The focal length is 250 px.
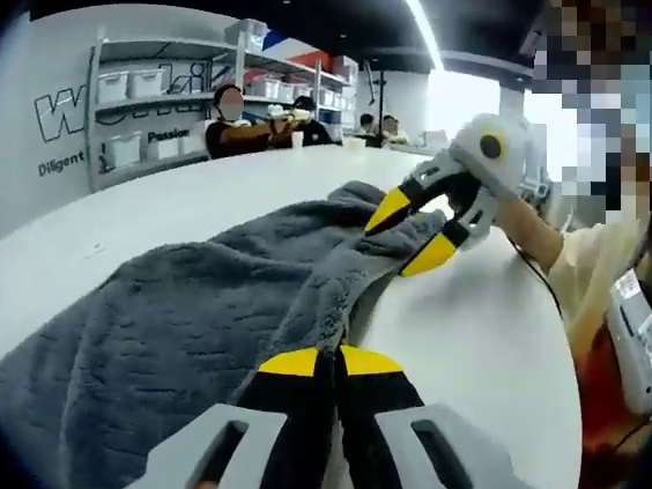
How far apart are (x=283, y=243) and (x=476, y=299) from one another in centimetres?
21.9

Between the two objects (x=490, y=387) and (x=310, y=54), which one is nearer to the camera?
(x=490, y=387)

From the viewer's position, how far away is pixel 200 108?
232.1 cm

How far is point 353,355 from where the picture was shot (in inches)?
3.69

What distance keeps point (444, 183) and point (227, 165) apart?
0.822 meters

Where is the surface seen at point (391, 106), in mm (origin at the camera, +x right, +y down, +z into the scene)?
(1625, -3422, 5258)

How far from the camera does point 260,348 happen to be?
0.153 meters

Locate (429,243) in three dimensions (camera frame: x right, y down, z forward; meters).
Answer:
(0.081, -0.001, 0.180)

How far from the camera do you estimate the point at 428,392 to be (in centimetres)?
12.4

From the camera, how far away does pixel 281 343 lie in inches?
5.91

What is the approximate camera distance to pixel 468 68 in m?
3.764

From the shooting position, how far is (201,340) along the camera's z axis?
147 mm

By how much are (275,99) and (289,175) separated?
266.9 cm

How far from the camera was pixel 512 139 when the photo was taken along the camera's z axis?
5.85 inches

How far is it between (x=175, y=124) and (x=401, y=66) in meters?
5.227

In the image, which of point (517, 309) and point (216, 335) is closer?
point (216, 335)

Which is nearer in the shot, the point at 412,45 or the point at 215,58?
the point at 215,58
